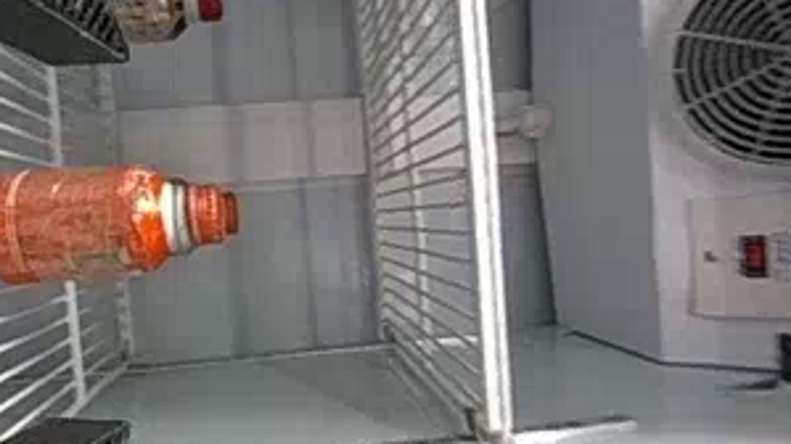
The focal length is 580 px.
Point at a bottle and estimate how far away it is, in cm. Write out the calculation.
Position in the image: (83, 223)
Endpoints: (100, 170), (108, 276)
Size in the image = √((108 − 100)² + (276 − 170)²) = 106 px
Physical size ≈ 6.1 cm
Distance from the camera = focal length × physical size ÷ size in the image = 580 × 6.1 ÷ 106 = 33.4 cm
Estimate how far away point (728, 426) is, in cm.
34.7
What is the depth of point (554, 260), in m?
0.645
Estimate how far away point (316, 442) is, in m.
0.372
